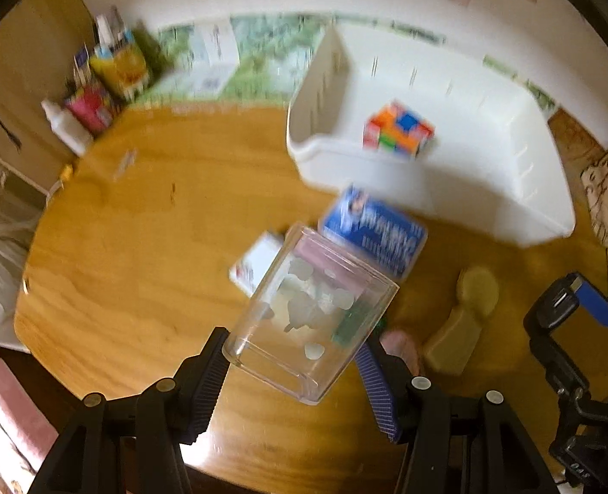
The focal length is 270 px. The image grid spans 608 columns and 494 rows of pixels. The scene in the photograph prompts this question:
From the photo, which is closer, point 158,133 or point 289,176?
point 289,176

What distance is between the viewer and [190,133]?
0.333 m

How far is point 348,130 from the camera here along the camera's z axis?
0.317 m

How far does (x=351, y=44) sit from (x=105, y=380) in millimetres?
566

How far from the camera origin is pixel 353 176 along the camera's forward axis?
0.256m

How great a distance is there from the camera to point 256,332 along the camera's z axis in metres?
0.098

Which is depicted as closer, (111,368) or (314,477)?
(314,477)

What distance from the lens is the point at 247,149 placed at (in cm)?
31.6

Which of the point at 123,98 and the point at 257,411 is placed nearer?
the point at 257,411

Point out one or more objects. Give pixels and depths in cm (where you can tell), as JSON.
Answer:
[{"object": "clear plastic box", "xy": [312, 313]}, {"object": "white bin", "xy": [432, 158]}, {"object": "table", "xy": [127, 253], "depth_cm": 27.7}, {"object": "beige bottle", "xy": [460, 326], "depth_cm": 22.0}, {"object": "puzzle cube", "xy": [398, 130], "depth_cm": 25.3}]

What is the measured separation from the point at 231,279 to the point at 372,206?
159 millimetres

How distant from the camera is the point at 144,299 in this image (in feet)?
0.847

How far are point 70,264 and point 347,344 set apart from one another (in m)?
0.402

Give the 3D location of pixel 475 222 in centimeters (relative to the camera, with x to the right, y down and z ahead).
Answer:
(19.9, -3.2, 25.9)

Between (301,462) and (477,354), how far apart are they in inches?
8.71

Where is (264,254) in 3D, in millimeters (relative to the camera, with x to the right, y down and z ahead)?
(-39, 7, 257)

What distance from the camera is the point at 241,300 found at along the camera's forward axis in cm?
25.6

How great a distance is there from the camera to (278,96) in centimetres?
34.7
